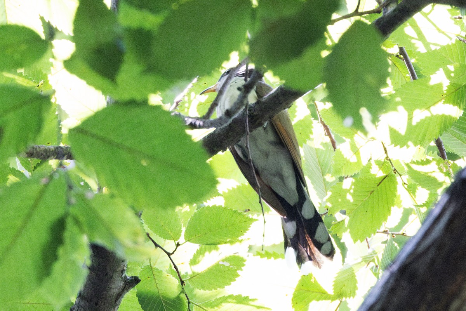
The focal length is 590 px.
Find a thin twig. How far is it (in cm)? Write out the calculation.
Pixel: (412, 78)
Opposite edges: (401, 46), (445, 160)
Span in the image = sqrt((445 - 401)**2 + (160 - 46)**2) = 122 px
True span ~ 15.1 cm
Distance = focal length * true span / span in the image = 590 * 15.1 / 122 = 73.0 cm
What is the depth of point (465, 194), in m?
0.387
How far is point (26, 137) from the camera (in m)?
0.379
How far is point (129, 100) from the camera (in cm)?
37.5
